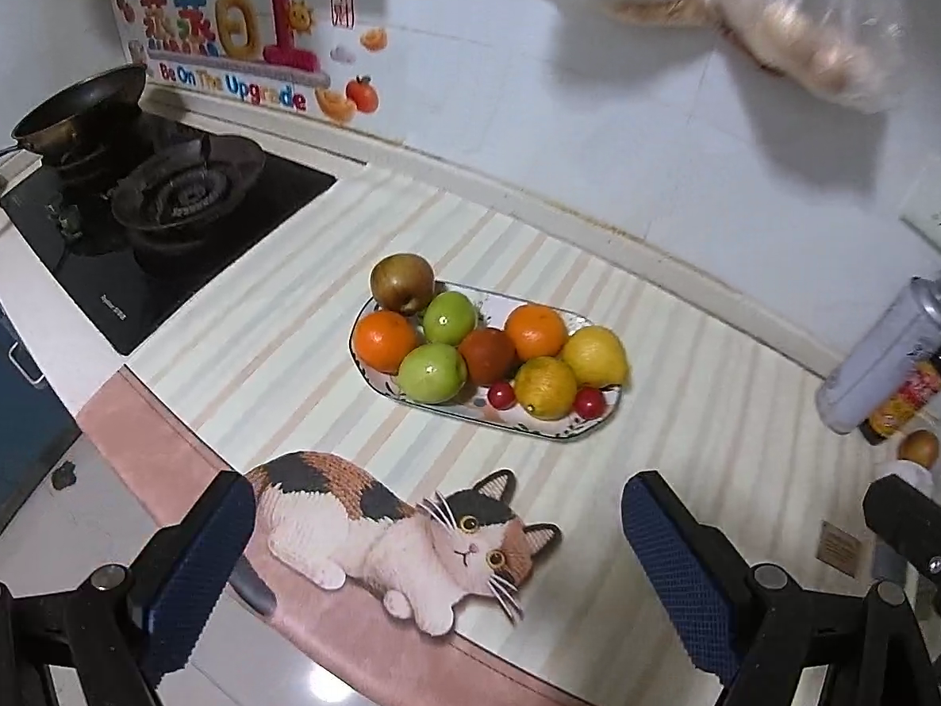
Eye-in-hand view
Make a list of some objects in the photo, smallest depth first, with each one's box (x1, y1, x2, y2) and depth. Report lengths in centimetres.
green apple: [397, 343, 467, 404]; 42.8 cm
yellow lemon: [513, 357, 578, 420]; 43.0 cm
small red fruit: [573, 387, 607, 420]; 44.0 cm
yellow lemon: [560, 325, 628, 389]; 44.2 cm
orange fruit: [458, 328, 516, 386]; 45.4 cm
orange fruit: [352, 310, 421, 374]; 45.6 cm
small red fruit: [486, 381, 517, 411]; 45.9 cm
patterned fruit plate: [349, 281, 620, 440]; 47.1 cm
orange fruit: [504, 304, 567, 362]; 47.2 cm
green apple: [423, 291, 478, 347]; 48.0 cm
black gas stove: [2, 113, 335, 355]; 56.3 cm
small red fruit: [345, 76, 379, 113]; 65.5 cm
orange fruit: [314, 88, 358, 125]; 70.2 cm

